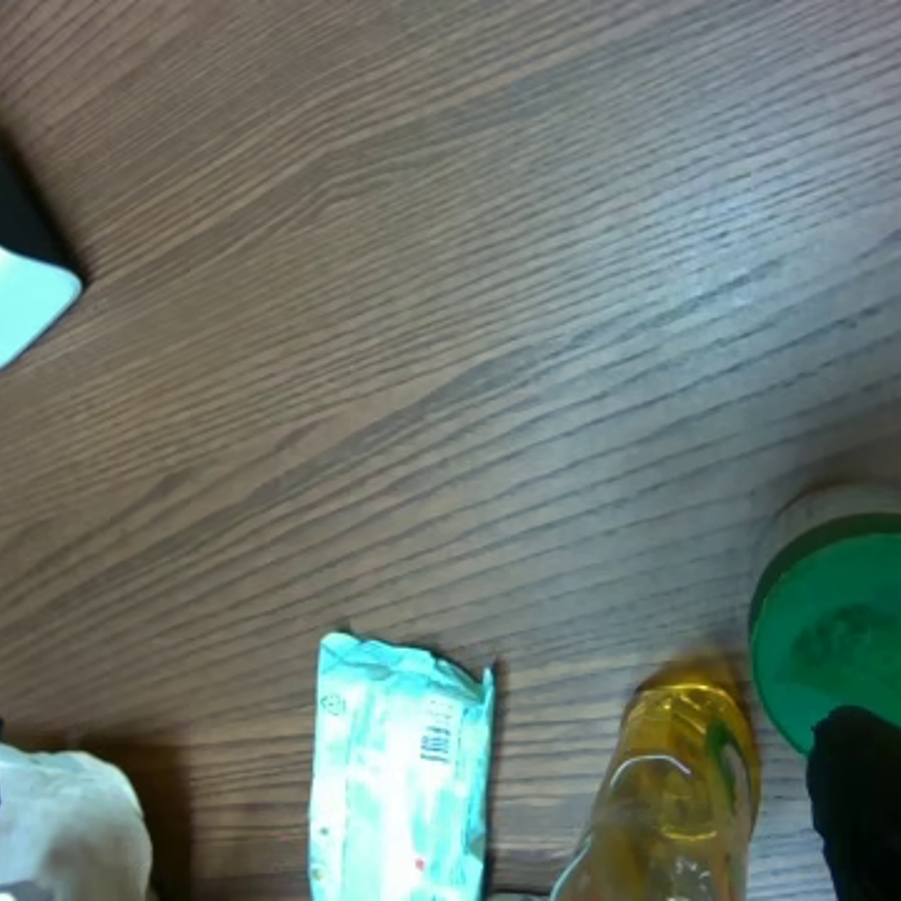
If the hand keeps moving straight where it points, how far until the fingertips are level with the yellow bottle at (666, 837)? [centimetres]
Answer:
7.9 cm
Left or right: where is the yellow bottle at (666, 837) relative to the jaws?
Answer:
right
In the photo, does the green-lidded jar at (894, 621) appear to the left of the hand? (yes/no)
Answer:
no
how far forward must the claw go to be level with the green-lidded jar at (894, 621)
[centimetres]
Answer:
8.6 cm
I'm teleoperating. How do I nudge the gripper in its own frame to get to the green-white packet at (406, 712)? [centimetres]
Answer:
left 0.8 cm, down 15.3 cm and forward 17.2 cm
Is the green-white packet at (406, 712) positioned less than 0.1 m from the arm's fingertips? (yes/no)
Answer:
no
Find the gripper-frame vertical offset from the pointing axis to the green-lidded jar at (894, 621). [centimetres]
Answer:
down 4.6 cm
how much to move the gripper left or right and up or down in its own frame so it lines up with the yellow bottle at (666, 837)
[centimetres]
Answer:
right 6.4 cm and down 11.1 cm
